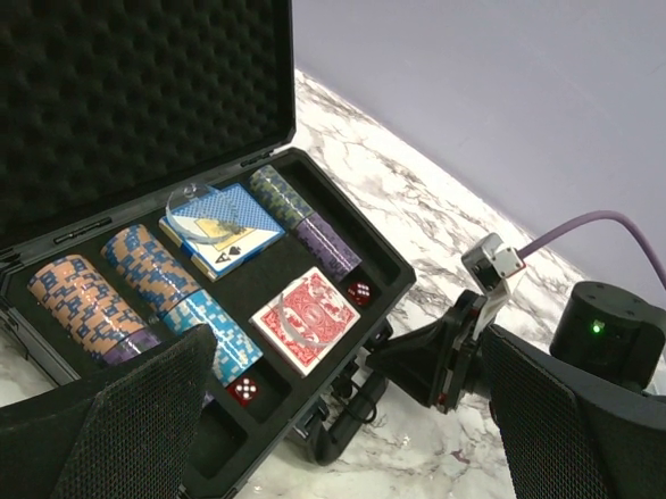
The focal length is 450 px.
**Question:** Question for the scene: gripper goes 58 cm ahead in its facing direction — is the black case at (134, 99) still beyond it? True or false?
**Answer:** False.

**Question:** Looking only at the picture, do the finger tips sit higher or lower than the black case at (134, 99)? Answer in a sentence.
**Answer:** In the picture, the finger tips appear lower than the black case at (134, 99).

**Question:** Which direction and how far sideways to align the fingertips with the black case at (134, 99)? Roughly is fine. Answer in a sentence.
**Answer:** The sideways correction needed to align the end effector with the black case at (134, 99) is 18 cm left.

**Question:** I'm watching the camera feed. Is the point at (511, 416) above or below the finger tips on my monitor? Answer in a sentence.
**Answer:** In the frame, the point at (511, 416) is below the finger tips.

